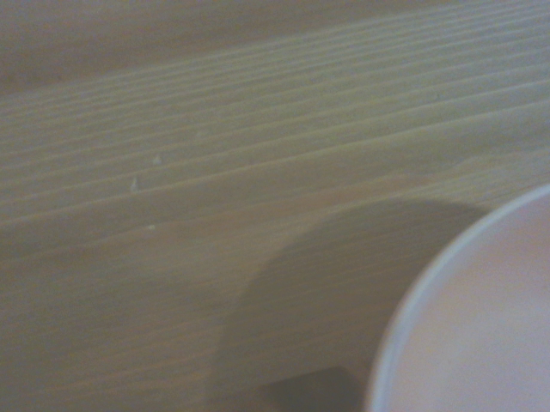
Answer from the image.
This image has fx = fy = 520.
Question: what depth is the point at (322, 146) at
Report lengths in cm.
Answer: 17.2cm

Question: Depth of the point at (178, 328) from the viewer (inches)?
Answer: 6.0in

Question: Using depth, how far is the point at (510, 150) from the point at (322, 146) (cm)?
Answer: 6.1cm

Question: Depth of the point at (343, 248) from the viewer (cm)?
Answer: 16.1cm

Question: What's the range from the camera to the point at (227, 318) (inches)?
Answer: 6.1in

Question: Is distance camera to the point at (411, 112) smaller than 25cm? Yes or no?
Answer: yes

